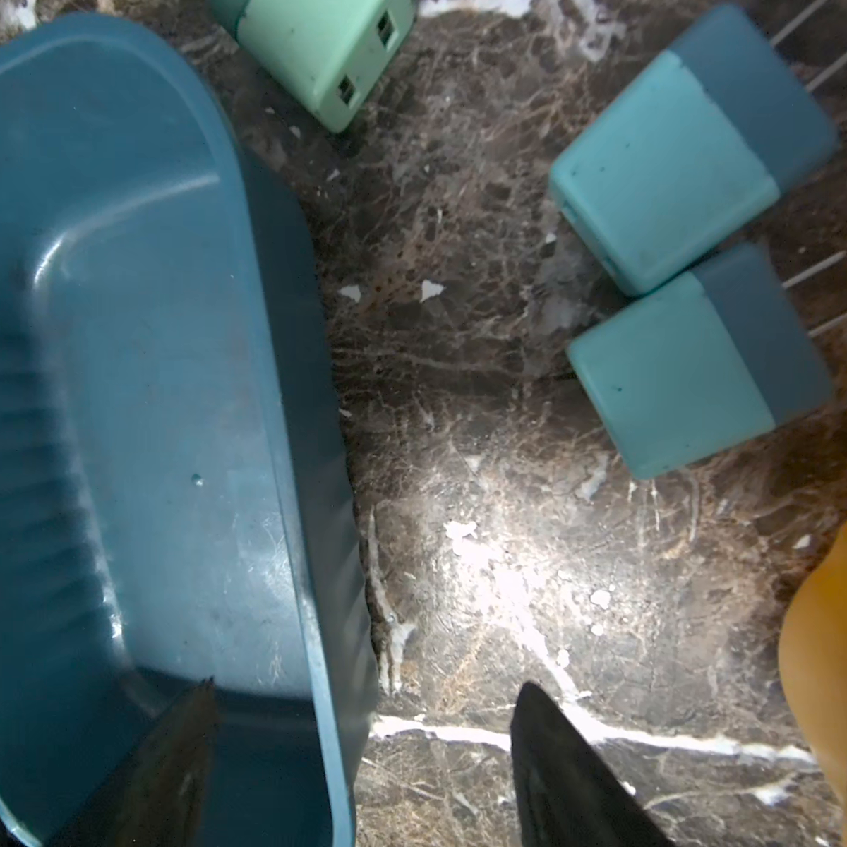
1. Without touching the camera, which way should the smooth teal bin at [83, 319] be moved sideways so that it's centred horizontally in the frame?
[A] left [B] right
B
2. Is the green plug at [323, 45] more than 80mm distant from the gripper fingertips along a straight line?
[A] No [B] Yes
B
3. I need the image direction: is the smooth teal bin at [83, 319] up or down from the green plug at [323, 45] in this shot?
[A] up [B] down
B
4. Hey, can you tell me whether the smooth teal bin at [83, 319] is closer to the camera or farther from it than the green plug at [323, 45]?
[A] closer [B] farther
B
